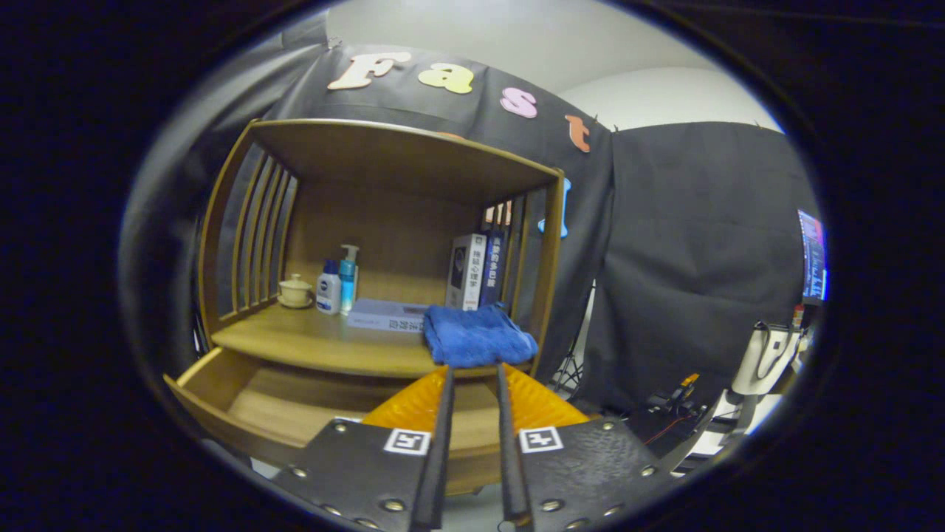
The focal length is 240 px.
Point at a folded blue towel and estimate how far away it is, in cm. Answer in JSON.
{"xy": [478, 336], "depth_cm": 35.8}
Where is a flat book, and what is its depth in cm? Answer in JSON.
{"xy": [387, 314], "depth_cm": 48.1}
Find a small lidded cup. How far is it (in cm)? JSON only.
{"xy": [295, 290], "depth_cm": 43.2}
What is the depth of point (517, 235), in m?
0.511
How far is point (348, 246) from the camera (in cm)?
53.5
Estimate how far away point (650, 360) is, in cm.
82.9
